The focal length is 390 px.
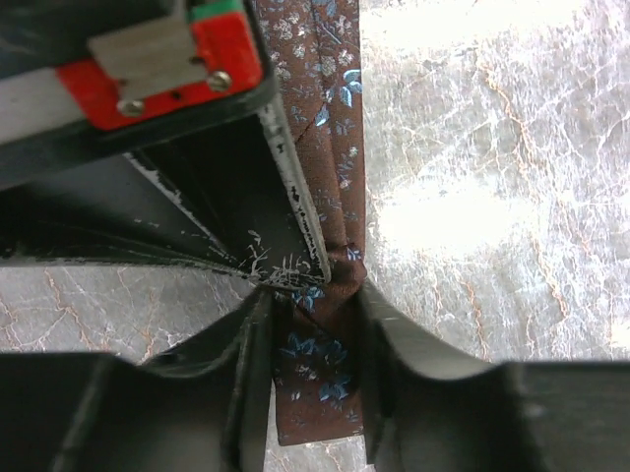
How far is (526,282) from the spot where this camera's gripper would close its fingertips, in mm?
83

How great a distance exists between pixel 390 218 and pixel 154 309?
0.101 m

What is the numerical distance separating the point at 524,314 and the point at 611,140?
0.237ft

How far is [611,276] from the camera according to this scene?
0.151m

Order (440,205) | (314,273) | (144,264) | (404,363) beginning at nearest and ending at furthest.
(404,363) < (144,264) < (314,273) < (440,205)

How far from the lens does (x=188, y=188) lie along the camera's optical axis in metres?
0.076

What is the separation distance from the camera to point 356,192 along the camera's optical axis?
0.135 metres

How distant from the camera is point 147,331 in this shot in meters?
0.159

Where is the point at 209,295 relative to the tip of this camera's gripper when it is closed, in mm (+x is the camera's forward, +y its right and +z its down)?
(5, -43, 5)

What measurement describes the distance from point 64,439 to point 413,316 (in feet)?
0.460

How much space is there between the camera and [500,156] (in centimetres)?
13.8

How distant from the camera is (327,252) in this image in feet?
0.401

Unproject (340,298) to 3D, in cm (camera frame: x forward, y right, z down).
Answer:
(12.5, 0.6, 2.0)

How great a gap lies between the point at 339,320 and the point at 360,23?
0.097m

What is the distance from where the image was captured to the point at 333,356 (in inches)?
4.86

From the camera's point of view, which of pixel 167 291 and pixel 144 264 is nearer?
pixel 144 264

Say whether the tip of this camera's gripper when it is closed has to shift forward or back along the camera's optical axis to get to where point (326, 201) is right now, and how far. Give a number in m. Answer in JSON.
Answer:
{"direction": "back", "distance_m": 0.026}

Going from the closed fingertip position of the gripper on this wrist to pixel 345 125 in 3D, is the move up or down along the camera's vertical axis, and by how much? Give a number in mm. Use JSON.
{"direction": "up", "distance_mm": 56}

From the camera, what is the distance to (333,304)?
12.5 cm

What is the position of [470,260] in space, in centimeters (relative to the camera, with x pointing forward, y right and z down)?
(15.0, 5.8, 0.9)

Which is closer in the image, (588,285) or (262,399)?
(262,399)

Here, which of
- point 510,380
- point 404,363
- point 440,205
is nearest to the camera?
point 510,380

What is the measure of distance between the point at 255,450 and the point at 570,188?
137mm

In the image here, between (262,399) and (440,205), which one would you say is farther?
(440,205)

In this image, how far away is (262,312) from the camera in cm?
10.6

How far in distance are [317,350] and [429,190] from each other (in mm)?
70

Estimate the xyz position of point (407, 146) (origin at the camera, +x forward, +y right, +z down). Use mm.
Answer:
(137, 31, -33)
